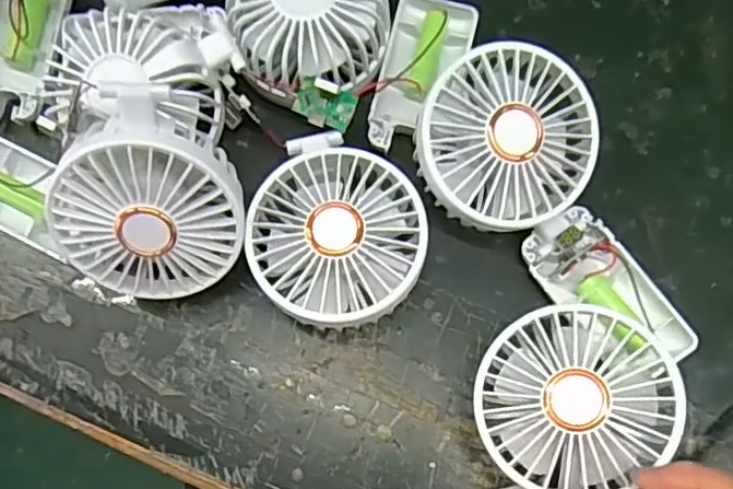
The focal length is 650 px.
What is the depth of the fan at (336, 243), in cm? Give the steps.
Edge pixels: (336, 133), (336, 329)
Real size ~ 10.0 cm
Size in the image = 329 - 133 = 196 px
Distance from the camera = focal length * real size / size in the image = 650 * 10.0 / 196 = 33.2 cm
